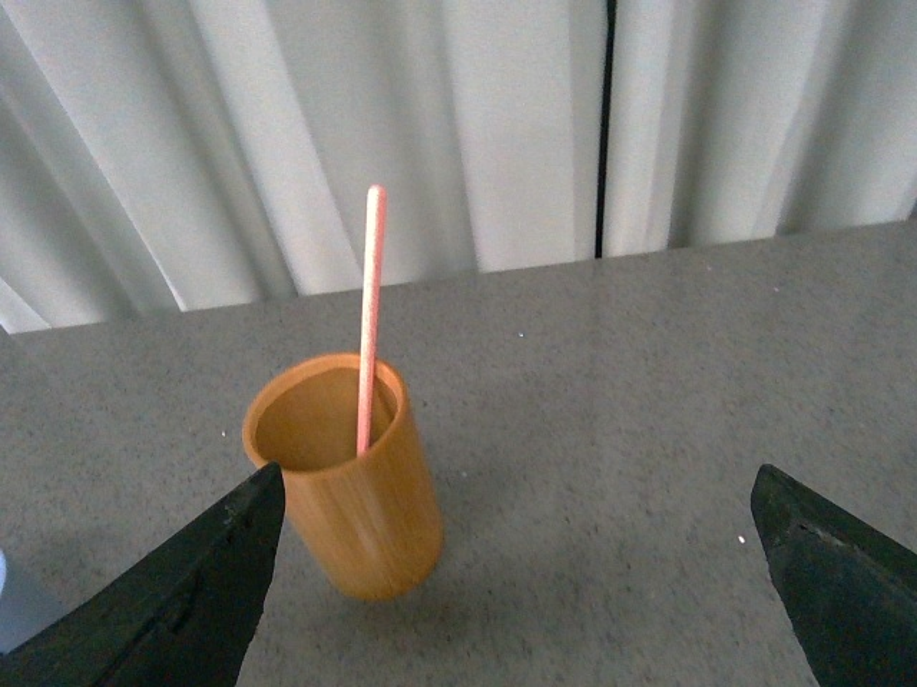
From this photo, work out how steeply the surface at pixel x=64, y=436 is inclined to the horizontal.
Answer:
0 degrees
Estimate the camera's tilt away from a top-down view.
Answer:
50 degrees
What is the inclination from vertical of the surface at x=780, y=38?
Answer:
2 degrees
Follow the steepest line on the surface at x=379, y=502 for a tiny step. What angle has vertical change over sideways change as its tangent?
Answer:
89 degrees
